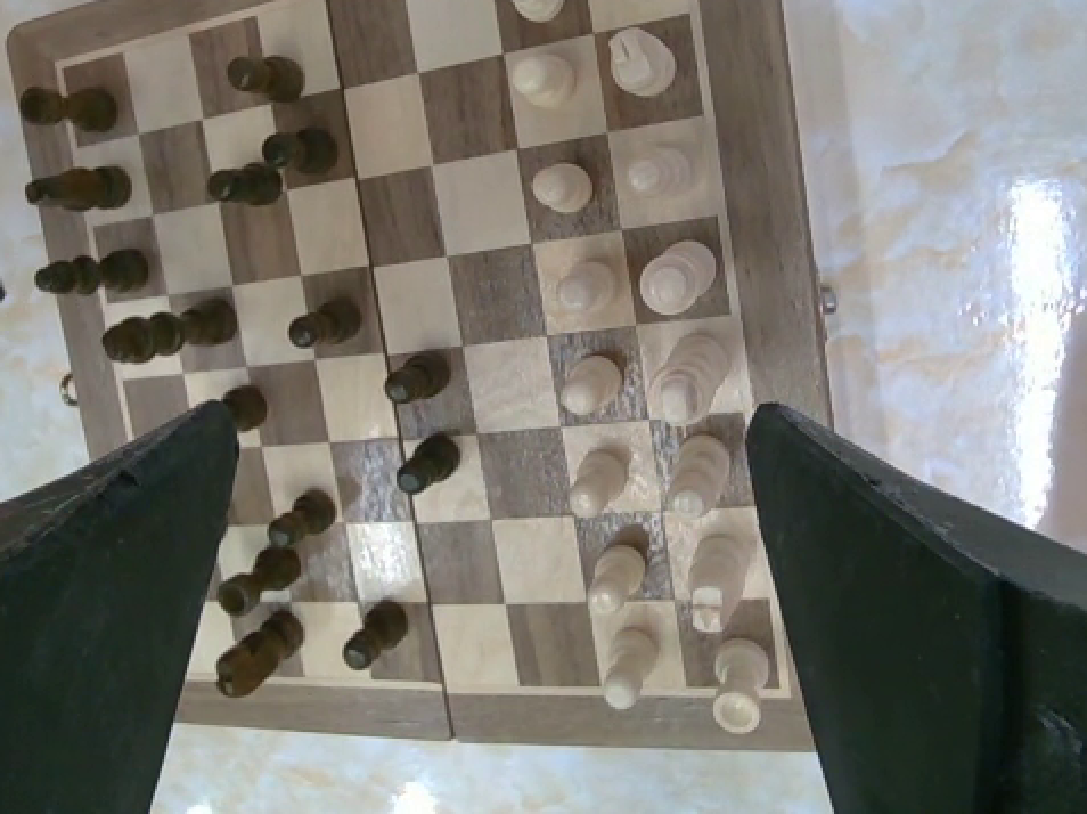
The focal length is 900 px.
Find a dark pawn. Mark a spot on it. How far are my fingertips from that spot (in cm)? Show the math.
Where the fingertips would meet: at (492, 423), depth ≈ 14.9 cm
Dark pawn: at (258, 653), depth ≈ 31.9 cm
Forward = object depth − fingertip depth = 31.9 − 14.9 = 17.0 cm
Right of the fingertips ≈ -8.8 cm
Down from the fingertips ≈ 10.6 cm
Straight-line distance = √(forward² + right² + down²) = √(17.0² + (-8.8)² + 10.6²) = 21.9 cm
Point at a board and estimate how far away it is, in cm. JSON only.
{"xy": [427, 226], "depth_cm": 30.2}
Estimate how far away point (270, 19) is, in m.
0.31
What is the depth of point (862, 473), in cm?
11.0
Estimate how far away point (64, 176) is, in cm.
31.0
